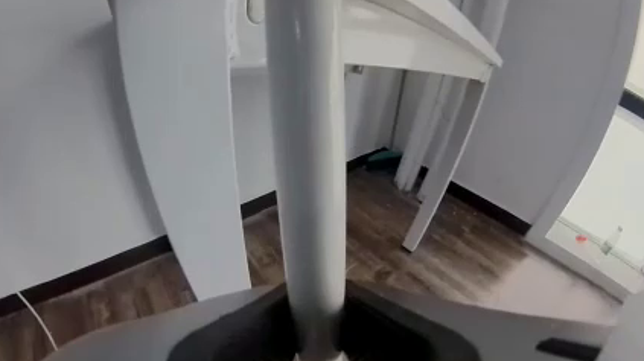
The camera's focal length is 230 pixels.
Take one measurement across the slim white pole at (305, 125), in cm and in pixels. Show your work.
Real size ~ 1.8 cm
Edges: (273, 126), (343, 124)
Size in the image = sqrt((343 - 273)**2 + (126 - 124)**2) = 70 px
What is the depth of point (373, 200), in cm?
115.5
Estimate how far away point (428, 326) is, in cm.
5.7
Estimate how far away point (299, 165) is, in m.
0.060
